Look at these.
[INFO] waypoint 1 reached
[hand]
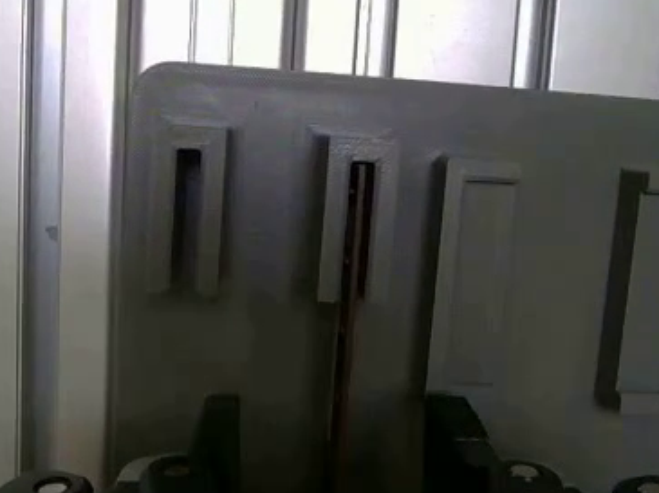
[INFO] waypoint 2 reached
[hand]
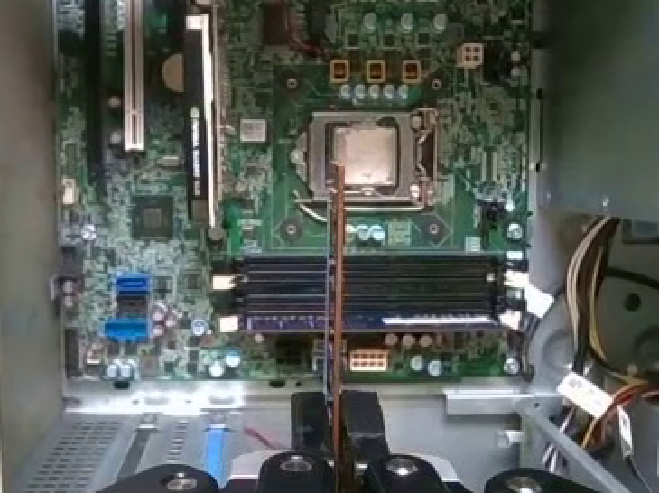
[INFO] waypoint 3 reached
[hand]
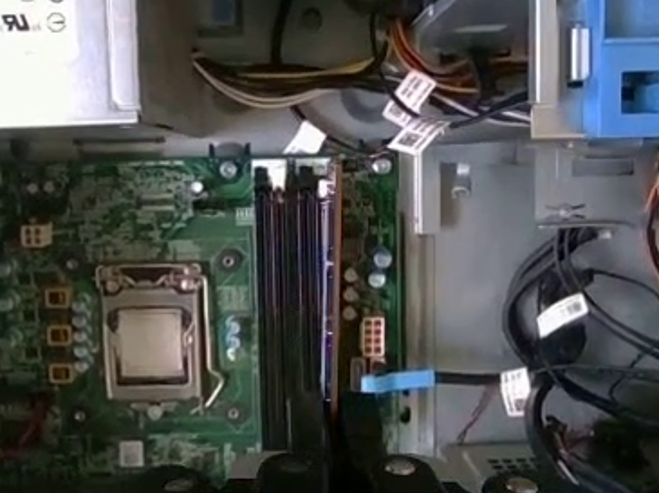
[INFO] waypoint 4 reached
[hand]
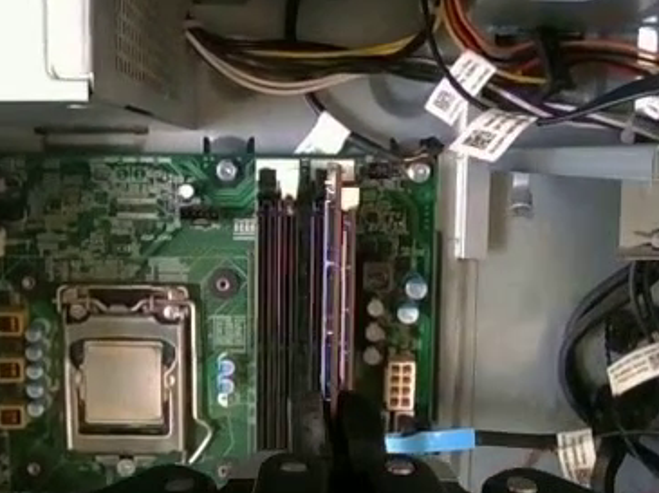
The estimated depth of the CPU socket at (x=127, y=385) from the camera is 10.6 inches.
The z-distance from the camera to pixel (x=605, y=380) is 12.0 inches.
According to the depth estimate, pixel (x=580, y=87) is 10.8 inches from the camera.
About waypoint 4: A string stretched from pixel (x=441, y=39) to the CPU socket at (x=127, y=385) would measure 7.1 inches.
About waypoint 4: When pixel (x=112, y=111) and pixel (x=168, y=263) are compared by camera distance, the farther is pixel (x=168, y=263).
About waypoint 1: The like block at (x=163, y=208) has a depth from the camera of 5.8 inches.
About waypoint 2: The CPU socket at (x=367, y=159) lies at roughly 14.5 inches from the camera.
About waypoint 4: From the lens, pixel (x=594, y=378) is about 12.0 inches away.
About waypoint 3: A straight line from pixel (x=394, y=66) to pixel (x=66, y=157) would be 6.4 inches long.
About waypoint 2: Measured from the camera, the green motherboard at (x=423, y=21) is 14.6 inches away.
